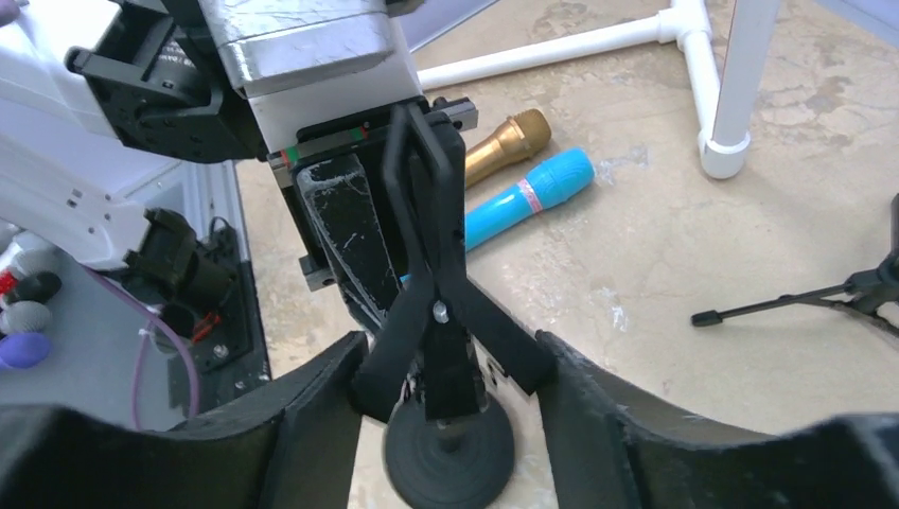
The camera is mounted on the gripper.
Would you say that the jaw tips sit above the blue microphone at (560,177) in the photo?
no
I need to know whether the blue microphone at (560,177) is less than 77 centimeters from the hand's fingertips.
yes
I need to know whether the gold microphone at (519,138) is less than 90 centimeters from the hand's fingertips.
yes
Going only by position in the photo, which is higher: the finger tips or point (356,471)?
the finger tips
